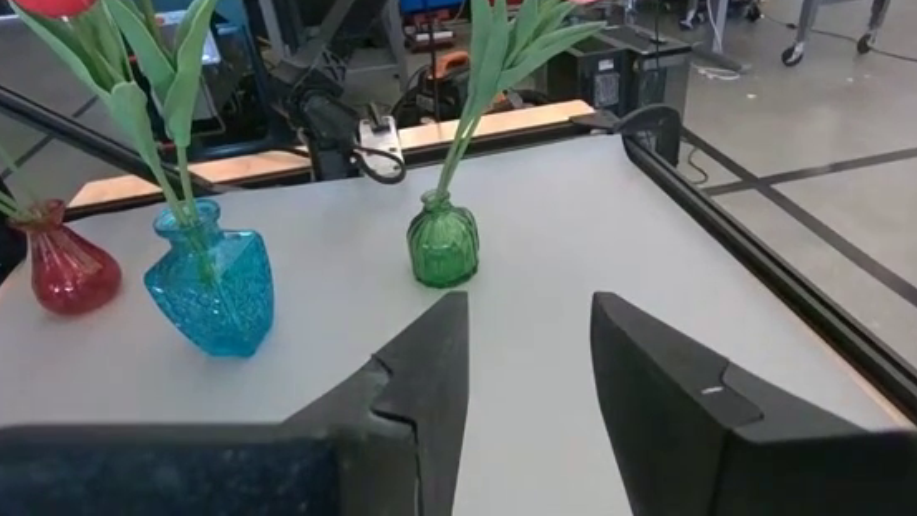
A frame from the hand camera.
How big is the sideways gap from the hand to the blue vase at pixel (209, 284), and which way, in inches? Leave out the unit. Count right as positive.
-8.2
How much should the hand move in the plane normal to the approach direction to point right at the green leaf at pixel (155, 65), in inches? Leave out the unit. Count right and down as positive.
(-7.2, -1.3)
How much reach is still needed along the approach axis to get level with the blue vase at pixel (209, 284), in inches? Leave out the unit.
9.8
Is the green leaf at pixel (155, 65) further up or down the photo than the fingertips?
up
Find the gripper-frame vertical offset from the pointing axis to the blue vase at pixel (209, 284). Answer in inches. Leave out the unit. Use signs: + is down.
4.9
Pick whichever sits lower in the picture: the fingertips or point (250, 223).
the fingertips
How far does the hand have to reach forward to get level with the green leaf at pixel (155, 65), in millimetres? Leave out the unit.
193
